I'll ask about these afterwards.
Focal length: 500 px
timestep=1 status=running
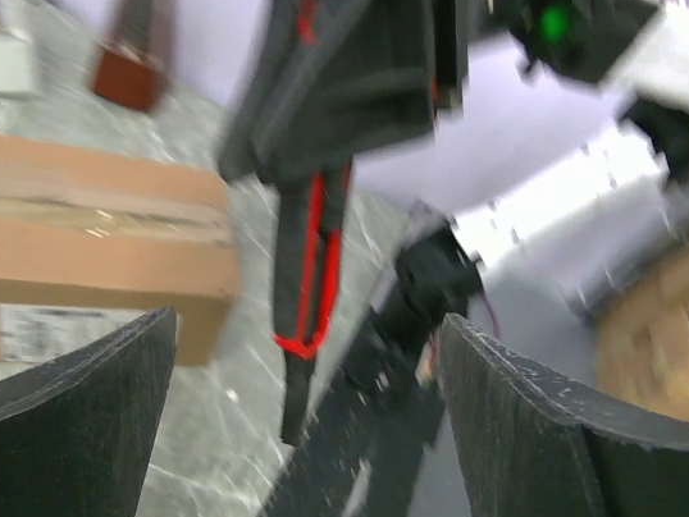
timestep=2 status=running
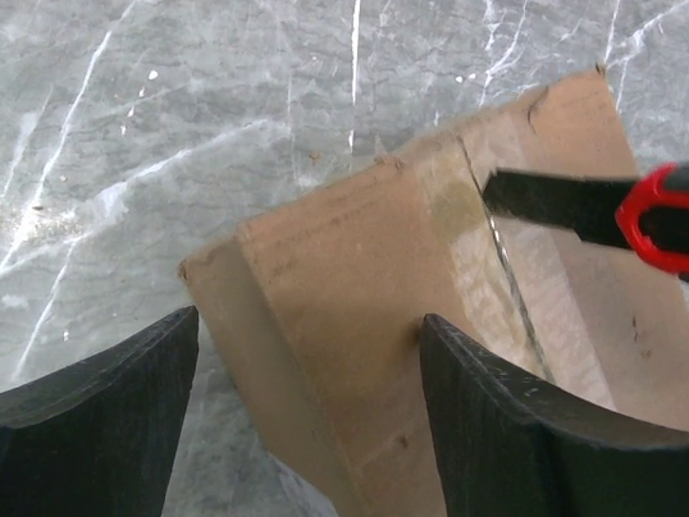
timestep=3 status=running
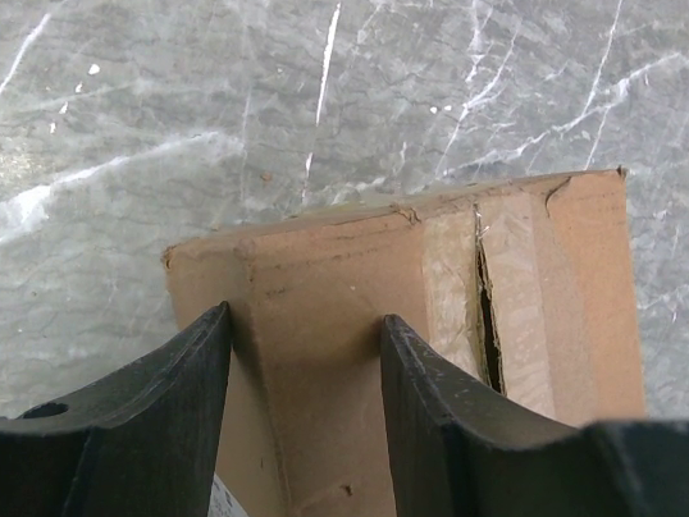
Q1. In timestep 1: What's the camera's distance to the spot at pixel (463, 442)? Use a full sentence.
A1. The distance from the camera to the spot at pixel (463, 442) is 0.123 meters.

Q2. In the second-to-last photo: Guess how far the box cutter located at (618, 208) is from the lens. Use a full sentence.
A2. In camera coordinates, the box cutter located at (618, 208) has a depth of 0.128 meters.

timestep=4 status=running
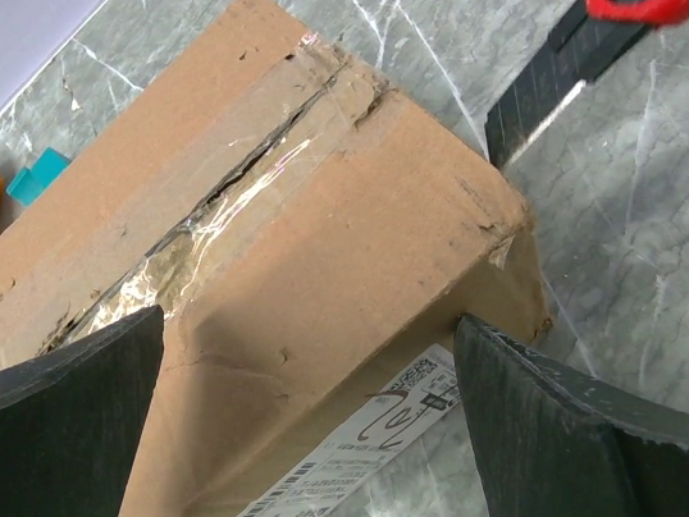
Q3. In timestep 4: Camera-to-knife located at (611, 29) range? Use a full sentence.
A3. From where the picture was taken, the knife located at (611, 29) is about 0.118 meters away.

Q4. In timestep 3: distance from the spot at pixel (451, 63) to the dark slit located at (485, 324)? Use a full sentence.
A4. The spot at pixel (451, 63) and the dark slit located at (485, 324) sit about 0.182 meters from each other.

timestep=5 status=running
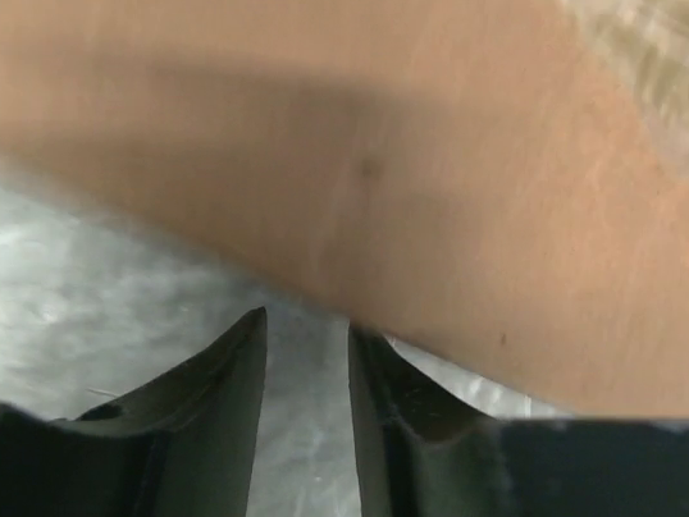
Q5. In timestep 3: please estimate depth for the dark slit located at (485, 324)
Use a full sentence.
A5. The scene depth at the dark slit located at (485, 324) is 0.167 meters.

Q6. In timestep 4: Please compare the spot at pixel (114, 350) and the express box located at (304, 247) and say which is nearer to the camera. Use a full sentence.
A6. Of the two, the spot at pixel (114, 350) and the express box located at (304, 247), the one nearest the camera is the spot at pixel (114, 350).

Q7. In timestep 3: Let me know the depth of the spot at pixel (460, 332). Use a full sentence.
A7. The distance from the camera to the spot at pixel (460, 332) is 0.162 meters.

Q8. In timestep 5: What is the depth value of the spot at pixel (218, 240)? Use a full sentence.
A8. The spot at pixel (218, 240) has a depth from the camera of 0.164 meters.

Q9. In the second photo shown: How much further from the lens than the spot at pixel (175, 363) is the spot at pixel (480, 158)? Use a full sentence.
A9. The range offset of the spot at pixel (480, 158) beyond the spot at pixel (175, 363) is 0.041 meters.

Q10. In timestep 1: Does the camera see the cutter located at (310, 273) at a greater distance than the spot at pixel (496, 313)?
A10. no

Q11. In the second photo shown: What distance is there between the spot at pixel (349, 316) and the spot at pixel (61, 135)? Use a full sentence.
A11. A string stretched from the spot at pixel (349, 316) to the spot at pixel (61, 135) would measure 0.152 meters.

